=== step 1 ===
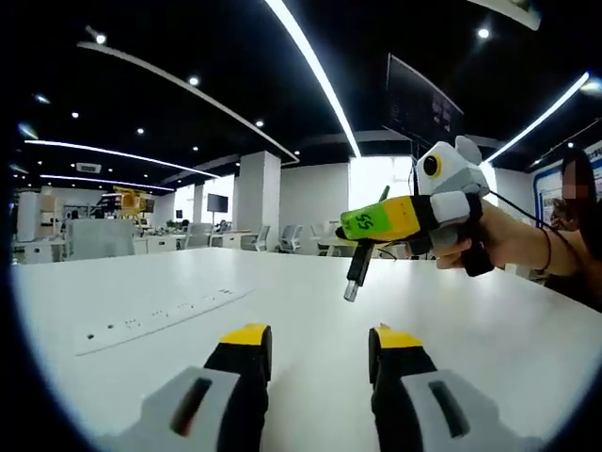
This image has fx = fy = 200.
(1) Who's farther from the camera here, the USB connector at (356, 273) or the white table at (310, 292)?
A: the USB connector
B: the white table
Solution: B
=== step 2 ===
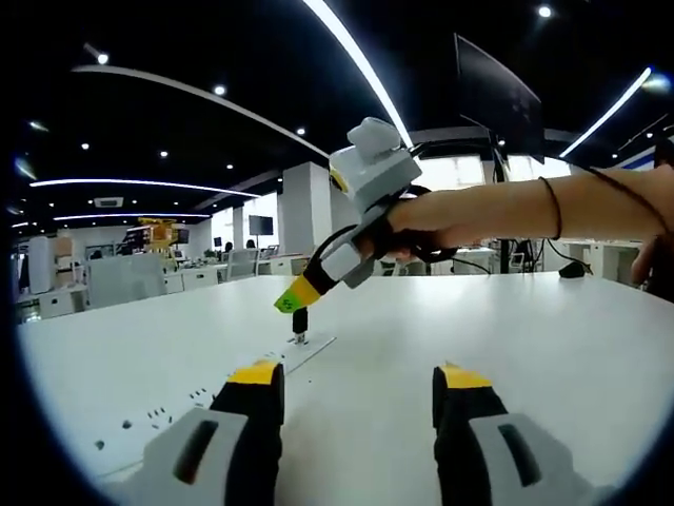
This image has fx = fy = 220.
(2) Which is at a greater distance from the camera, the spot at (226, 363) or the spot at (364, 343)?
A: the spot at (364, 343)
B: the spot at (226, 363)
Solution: A
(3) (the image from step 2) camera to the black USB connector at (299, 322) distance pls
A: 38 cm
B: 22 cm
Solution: B
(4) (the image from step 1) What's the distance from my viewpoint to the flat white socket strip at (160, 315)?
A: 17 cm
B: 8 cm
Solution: A
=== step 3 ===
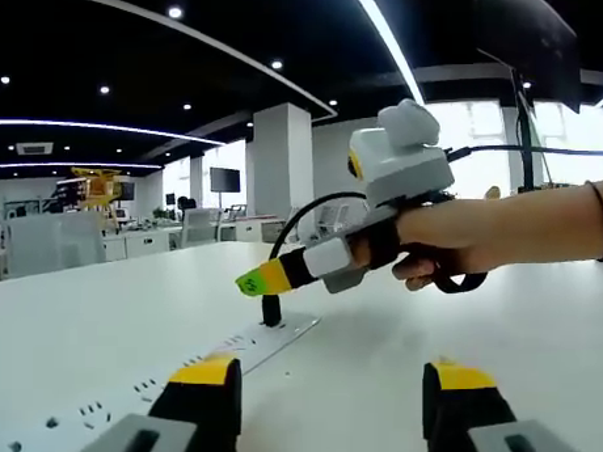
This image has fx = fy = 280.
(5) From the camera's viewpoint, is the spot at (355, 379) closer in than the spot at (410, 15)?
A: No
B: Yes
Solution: B
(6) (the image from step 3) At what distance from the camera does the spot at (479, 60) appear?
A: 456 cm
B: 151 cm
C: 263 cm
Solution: C
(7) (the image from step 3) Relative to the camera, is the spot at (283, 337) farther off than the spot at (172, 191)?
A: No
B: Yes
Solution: A
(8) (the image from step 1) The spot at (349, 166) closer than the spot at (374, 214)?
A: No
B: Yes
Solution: A
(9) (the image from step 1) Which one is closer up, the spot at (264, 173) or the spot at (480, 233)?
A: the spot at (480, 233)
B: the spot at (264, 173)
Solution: A
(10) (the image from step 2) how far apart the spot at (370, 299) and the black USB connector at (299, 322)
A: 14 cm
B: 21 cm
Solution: B
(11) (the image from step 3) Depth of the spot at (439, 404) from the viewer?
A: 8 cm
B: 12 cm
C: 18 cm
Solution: A
